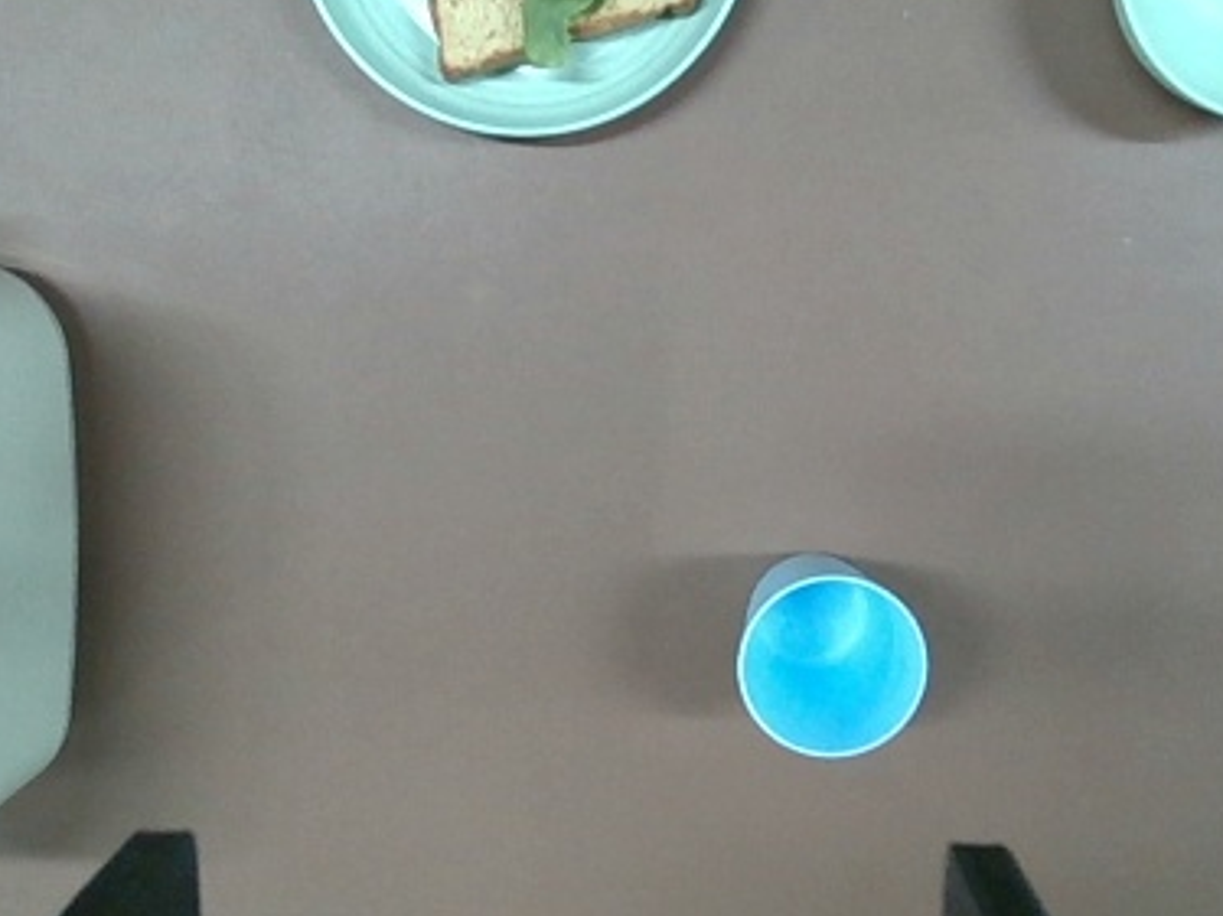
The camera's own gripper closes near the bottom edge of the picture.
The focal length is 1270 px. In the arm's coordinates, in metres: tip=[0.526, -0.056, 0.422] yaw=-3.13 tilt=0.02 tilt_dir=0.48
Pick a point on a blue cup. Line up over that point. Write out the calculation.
Blue cup: at (833, 650)
Spot straight below the gripper: (650, 477)
Offset right in the picture ≈ 0.083 m
Offset up in the picture ≈ -0.081 m
Picture right, in the arm's axes = (cos(yaw), sin(yaw)) = (cos(-3.13), sin(-3.13)) = (-1.000, -0.012)
Picture up, in the arm's axes = (-sin(yaw), cos(yaw)) = (0.012, -1.000)
Move = offset right × picture right + offset up × picture up = 0.083 × (-1.000, -0.012) + (-0.081) × (0.012, -1.000) = (-0.084, 0.080) m
Target = tip + move = (0.526, -0.056) + (-0.084, 0.080) = (0.442, 0.024) m
Distance to move = √((-0.084)² + 0.080²) = 0.116 m
Lined up before the move (within 0.02 m)? 0.116 ≥ 0.02, so no
